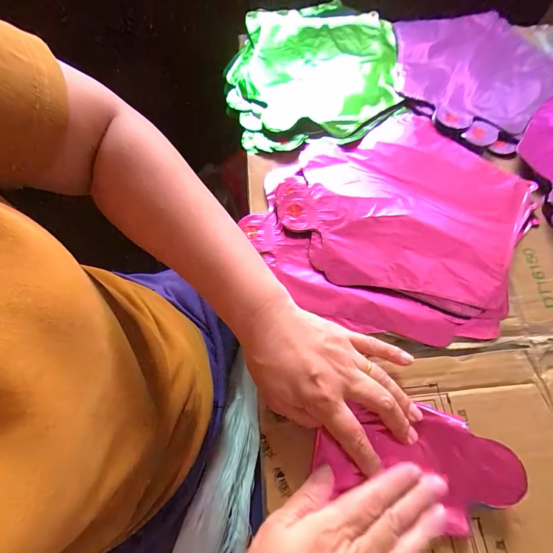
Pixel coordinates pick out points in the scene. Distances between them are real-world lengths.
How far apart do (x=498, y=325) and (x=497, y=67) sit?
1.274 ft

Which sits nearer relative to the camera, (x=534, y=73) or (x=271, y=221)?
(x=271, y=221)

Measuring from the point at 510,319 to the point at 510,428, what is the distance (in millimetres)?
97

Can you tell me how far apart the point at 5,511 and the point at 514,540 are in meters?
0.323

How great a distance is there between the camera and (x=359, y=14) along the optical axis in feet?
1.554

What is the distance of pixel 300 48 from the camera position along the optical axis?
1.470 ft

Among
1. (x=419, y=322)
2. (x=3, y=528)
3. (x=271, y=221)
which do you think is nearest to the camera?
(x=3, y=528)

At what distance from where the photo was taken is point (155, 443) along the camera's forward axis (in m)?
0.287

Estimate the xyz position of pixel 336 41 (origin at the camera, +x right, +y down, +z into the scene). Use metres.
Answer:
(0.088, -0.344, 0.443)

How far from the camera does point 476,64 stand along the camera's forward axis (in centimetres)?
43.4

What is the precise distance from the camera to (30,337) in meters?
0.154

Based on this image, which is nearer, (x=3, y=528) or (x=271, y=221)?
(x=3, y=528)

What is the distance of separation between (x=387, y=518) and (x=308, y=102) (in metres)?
0.466

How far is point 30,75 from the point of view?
181mm

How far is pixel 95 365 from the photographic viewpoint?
0.199 metres

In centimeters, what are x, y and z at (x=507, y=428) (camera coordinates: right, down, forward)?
(19.2, 12.6, 25.2)

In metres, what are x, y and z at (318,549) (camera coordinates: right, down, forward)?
(0.026, 0.170, 0.189)

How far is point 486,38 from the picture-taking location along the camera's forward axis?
0.484 meters

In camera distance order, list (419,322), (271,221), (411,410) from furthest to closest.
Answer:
(271,221), (419,322), (411,410)

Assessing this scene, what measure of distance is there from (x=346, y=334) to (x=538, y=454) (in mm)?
181

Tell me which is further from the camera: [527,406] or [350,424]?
[527,406]

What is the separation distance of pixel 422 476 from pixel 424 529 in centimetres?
3.3

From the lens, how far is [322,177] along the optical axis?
324 millimetres
